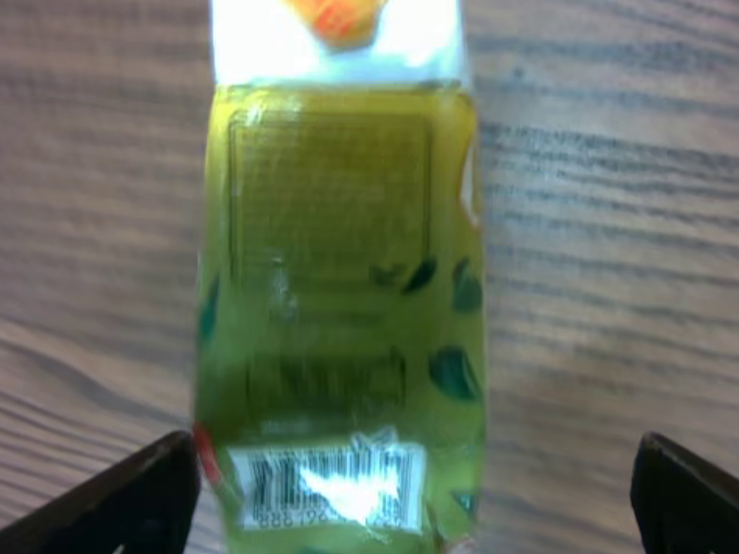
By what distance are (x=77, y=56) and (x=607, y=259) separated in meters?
0.147

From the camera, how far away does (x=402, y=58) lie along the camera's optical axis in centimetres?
7.9

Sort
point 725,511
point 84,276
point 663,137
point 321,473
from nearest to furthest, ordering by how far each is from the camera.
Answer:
point 725,511
point 321,473
point 663,137
point 84,276

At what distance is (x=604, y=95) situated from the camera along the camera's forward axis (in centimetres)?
12.1

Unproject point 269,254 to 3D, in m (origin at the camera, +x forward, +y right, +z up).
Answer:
(0.083, -0.016, 0.004)

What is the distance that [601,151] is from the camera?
12.3 cm

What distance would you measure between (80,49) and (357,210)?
102 mm

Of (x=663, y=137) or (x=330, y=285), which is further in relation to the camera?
(x=663, y=137)

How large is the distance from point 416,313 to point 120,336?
0.325 ft

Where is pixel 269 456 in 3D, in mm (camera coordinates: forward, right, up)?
(86, -16, -30)

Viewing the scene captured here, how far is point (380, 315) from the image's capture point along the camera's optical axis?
83 mm

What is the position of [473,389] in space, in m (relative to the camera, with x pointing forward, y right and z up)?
(0.087, 0.018, -0.020)

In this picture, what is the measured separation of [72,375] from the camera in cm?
14.9

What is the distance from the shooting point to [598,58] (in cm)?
12.0

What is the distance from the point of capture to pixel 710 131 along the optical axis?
0.119 metres

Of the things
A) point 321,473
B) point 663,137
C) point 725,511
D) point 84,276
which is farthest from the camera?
point 84,276

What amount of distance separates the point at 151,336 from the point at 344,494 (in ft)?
0.269

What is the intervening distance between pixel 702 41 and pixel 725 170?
0.107ft

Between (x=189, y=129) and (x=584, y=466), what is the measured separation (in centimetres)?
14.0

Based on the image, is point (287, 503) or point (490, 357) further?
point (490, 357)

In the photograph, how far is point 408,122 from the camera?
0.080m

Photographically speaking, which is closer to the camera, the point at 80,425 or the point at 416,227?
the point at 416,227

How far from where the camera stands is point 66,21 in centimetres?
13.5
